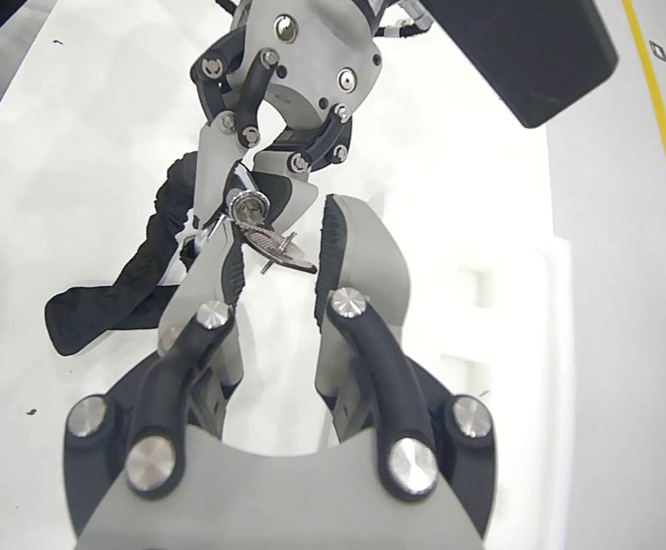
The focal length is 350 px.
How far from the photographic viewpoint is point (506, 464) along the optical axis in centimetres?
32.6

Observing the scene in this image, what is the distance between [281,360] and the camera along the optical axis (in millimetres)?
315

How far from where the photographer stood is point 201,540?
53 mm

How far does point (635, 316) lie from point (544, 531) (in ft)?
4.381

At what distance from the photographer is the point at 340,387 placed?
0.301 feet

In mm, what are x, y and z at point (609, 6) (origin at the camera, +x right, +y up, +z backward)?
(1505, 1424, -1712)

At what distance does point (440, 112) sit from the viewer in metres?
0.402

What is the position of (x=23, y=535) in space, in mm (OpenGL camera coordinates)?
(-231, -199, -240)

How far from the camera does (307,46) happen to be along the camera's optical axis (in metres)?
0.151

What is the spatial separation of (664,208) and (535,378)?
1.697 m

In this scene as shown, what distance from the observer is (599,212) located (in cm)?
134.2

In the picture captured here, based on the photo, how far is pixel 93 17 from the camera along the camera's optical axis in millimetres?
298

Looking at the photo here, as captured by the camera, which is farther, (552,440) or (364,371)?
(552,440)

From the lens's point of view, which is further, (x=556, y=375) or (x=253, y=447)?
(x=556, y=375)

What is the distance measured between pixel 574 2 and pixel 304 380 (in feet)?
0.989

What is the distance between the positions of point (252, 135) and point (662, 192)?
2000mm

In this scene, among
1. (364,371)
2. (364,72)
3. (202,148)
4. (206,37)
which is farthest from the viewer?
(206,37)

